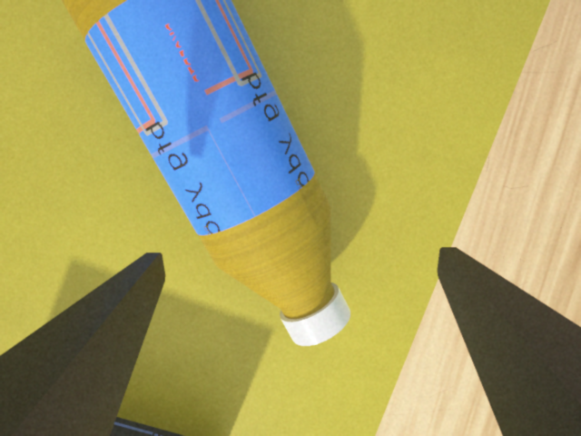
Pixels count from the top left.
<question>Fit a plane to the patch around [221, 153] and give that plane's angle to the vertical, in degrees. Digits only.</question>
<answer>85</answer>
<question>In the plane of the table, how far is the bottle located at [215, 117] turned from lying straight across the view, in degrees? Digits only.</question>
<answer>63</answer>
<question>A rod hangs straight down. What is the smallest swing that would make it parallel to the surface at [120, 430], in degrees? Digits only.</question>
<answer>0</answer>
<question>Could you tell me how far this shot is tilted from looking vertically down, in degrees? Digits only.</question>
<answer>15</answer>
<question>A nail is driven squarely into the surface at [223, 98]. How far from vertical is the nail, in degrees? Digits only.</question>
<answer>15</answer>
